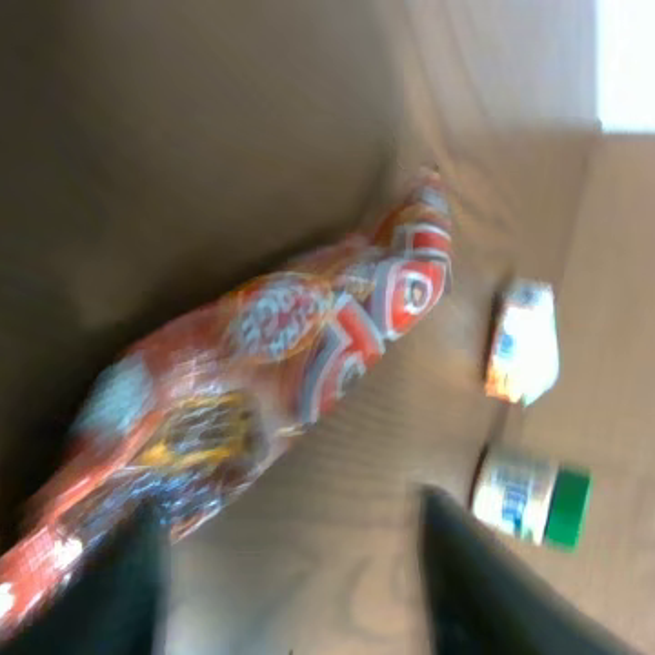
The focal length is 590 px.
Were this image turned on its side clockwise, would the green-capped bottle at (528,495) be shown above or below the wrapper?
Answer:
below
If the image is given a quarter turn clockwise, would the wrapper end up below or above the green-capped bottle at (528,495)?
Answer:
above
If they were matching objects, which would take up fewer pixels in this wrist-camera shot, the green-capped bottle at (528,495) or the wrapper?
Answer:
the green-capped bottle
If the gripper always grabs whichever remaining object is closest to the camera, would it grab the green-capped bottle at (528,495) later than the wrapper?
Answer:
yes
